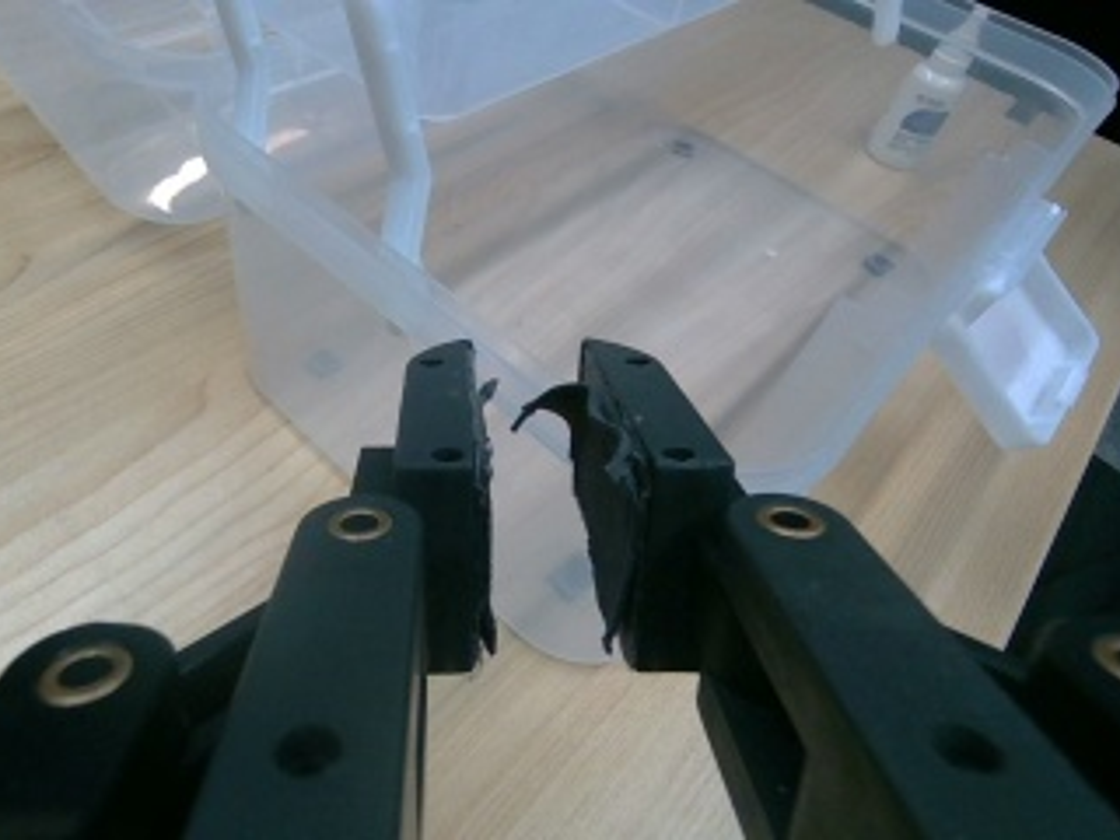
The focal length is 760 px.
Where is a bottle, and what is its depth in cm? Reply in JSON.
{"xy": [922, 103], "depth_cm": 37.7}
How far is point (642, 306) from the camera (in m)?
0.33
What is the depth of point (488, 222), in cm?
35.0
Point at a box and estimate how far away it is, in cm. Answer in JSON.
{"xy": [635, 197], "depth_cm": 38.0}
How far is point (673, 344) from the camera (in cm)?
31.7
